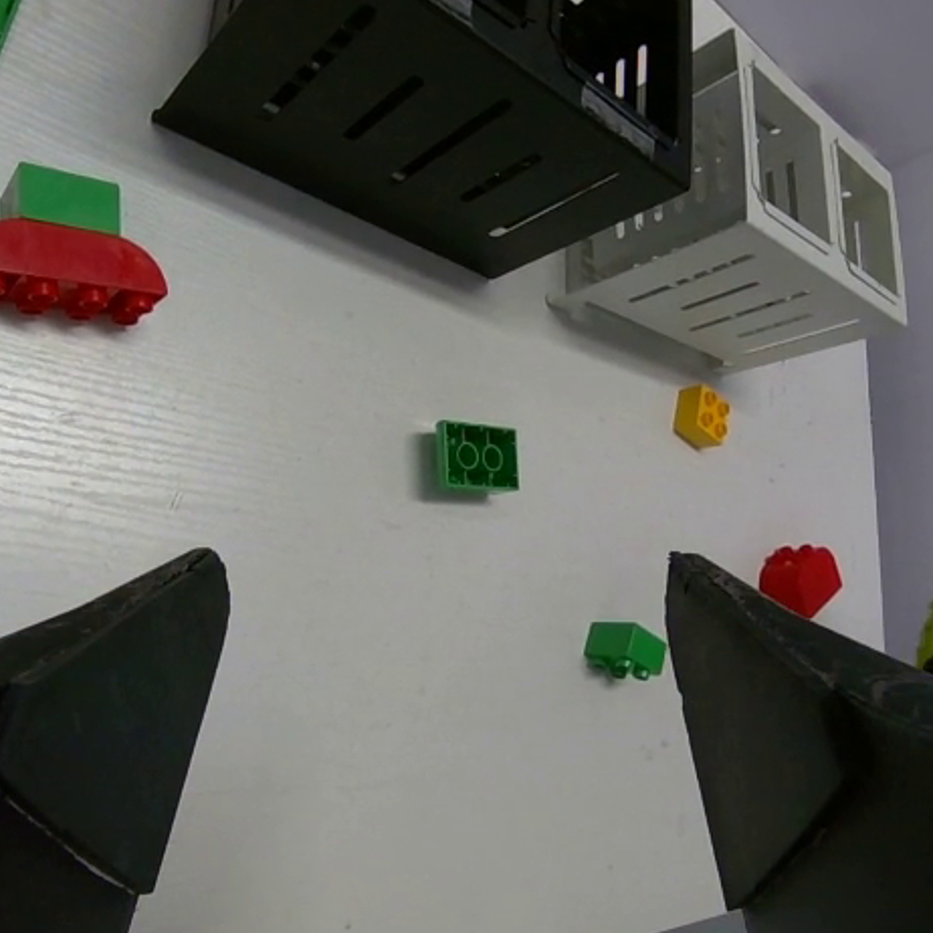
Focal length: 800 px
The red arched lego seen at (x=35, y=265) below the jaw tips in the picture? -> No
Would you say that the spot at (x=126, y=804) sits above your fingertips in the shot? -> No
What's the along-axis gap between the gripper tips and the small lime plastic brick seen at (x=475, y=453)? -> 17.3 cm
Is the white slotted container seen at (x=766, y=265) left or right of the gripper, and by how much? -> 15.8 cm to the right
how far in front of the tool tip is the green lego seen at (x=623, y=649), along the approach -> 12.1 cm
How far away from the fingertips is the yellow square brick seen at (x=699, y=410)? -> 41.2 cm
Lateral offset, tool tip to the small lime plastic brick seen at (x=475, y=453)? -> 0.6 cm to the right
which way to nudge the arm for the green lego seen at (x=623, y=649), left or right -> Right
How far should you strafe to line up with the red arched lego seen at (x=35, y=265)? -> 13.8 cm to the left
